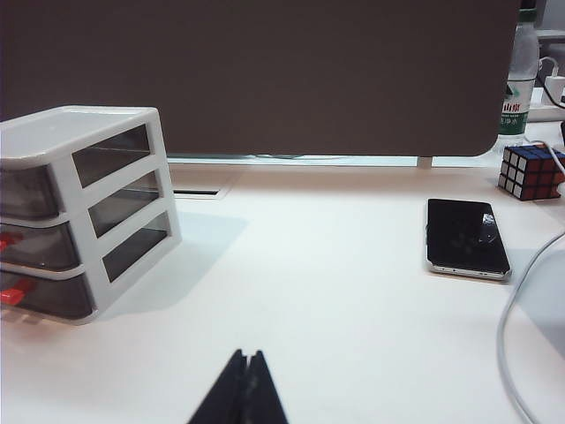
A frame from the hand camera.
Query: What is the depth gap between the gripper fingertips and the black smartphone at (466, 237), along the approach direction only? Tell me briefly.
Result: The axial distance from the jaws to the black smartphone at (466, 237) is 0.306 m.
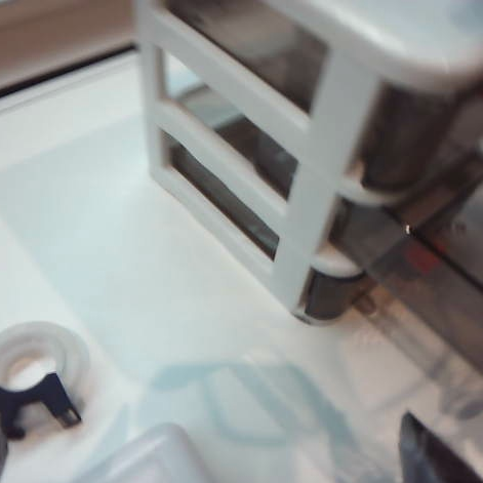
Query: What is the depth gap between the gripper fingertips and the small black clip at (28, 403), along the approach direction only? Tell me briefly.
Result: The axial distance from the jaws to the small black clip at (28, 403) is 0.082 m.
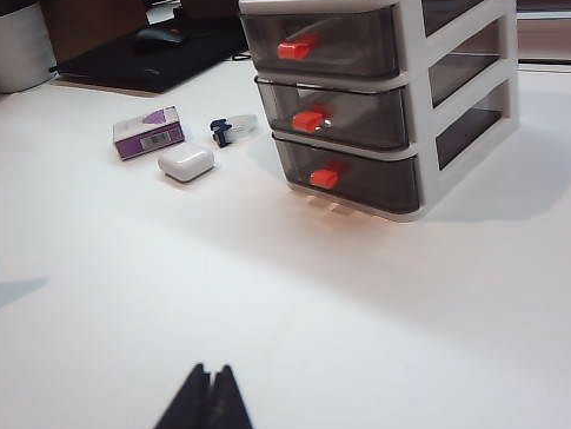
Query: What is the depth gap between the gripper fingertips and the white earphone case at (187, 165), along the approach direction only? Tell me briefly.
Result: The axial distance from the jaws to the white earphone case at (187, 165) is 0.370 m.
